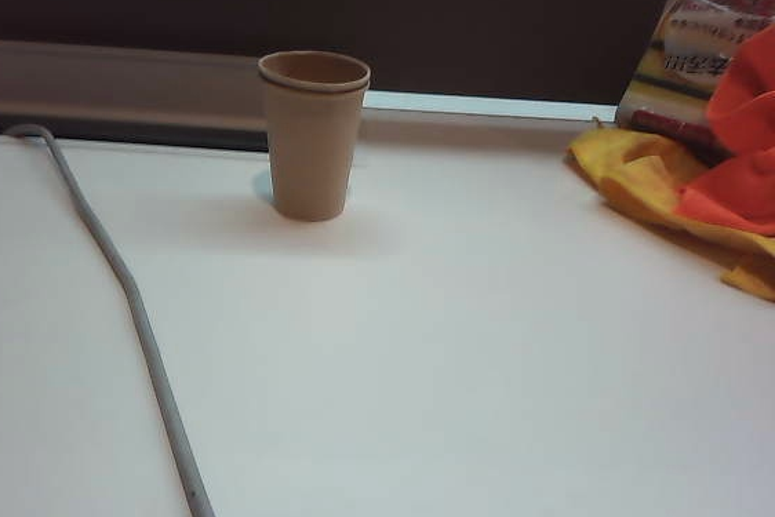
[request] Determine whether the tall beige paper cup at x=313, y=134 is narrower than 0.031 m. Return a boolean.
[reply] false
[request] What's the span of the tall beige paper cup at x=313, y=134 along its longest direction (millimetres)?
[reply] around 118 mm
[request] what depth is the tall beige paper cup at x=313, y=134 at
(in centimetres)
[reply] around 41.4 cm
